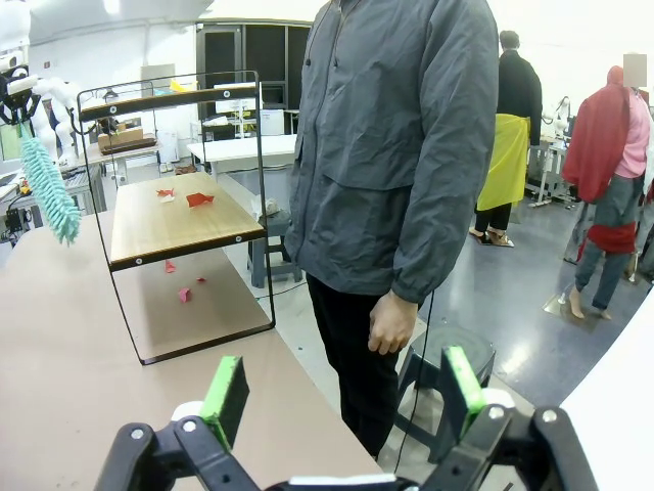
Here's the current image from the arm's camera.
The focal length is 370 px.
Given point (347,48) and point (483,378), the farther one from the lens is point (483,378).
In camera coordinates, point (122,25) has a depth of 4.85 meters.
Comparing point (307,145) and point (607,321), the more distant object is point (607,321).
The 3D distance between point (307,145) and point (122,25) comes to 6.69 meters.
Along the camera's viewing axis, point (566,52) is 4.41 meters out.
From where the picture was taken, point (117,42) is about 4.94 meters away.
